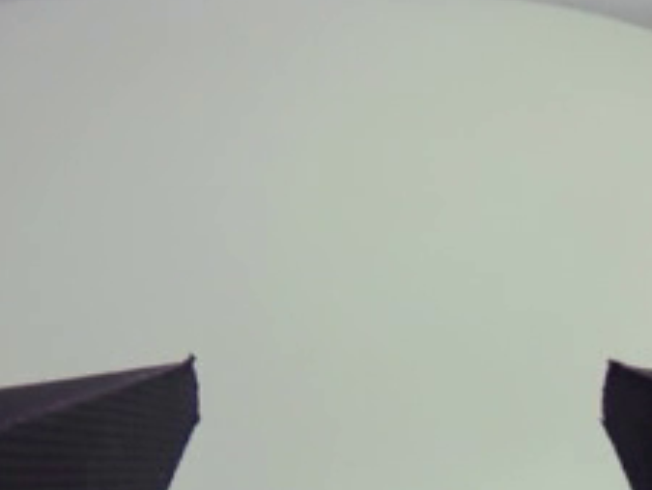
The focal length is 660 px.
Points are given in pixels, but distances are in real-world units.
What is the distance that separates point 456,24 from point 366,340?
39.1cm

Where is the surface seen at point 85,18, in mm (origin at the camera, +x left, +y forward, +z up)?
(271, 665, 243)

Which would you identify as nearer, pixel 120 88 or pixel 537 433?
pixel 537 433

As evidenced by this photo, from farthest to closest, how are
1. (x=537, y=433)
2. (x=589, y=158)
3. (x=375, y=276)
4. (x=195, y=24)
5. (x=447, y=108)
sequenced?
(x=195, y=24) > (x=447, y=108) > (x=589, y=158) > (x=375, y=276) > (x=537, y=433)

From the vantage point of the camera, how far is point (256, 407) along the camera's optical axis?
34.8 centimetres

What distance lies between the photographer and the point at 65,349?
376 millimetres

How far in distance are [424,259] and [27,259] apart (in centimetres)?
27.0

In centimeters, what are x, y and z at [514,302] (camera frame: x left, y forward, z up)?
(-11.4, 39.0, -3.6)

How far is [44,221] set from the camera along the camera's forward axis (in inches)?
17.74

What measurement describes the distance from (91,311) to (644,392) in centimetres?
36.0

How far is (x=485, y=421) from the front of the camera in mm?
336

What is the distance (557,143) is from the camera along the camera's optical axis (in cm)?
49.7

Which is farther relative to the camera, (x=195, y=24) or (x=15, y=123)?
(x=195, y=24)

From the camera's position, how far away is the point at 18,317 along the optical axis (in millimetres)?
391

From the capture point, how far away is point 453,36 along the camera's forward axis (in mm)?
615

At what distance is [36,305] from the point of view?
39.8 centimetres

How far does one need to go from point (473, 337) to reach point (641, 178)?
21.0 centimetres

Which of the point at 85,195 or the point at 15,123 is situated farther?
the point at 15,123

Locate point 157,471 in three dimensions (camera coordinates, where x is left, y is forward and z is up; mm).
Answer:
(28, 101, -36)

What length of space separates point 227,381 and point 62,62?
40.9 cm

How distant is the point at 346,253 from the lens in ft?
1.386

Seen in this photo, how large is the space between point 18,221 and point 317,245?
224mm

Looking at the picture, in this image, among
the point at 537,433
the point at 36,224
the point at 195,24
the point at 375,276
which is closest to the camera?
the point at 537,433
